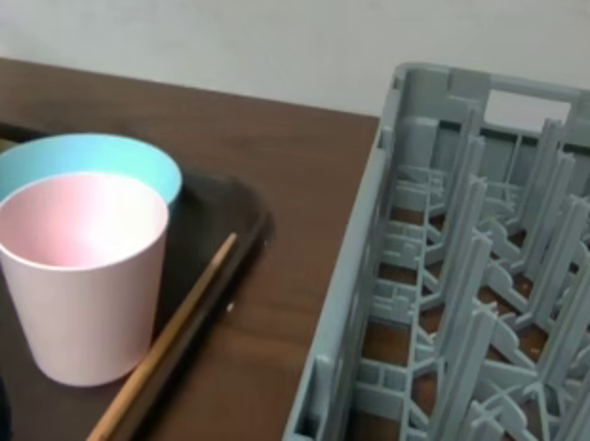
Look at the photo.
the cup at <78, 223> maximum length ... 9.9 centimetres
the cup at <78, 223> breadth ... 6.2 centimetres
